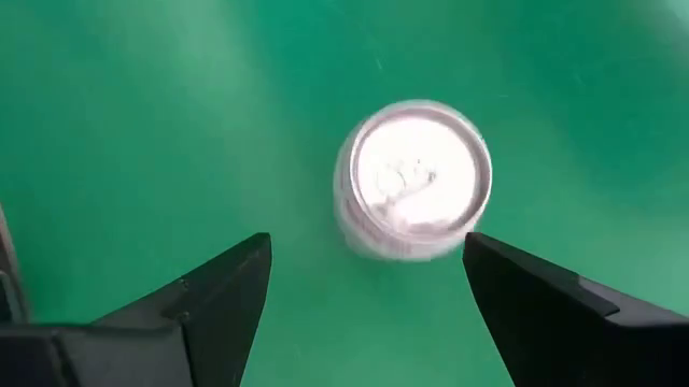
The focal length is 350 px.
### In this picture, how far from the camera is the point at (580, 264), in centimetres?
25.3

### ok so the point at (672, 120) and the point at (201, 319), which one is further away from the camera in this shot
point at (672, 120)

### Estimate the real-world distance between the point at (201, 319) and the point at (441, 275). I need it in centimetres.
21.4

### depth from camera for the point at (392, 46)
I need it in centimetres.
28.2

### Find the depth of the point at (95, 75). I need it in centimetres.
27.0

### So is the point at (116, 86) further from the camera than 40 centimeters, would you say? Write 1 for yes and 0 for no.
0

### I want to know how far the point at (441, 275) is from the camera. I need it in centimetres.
24.9

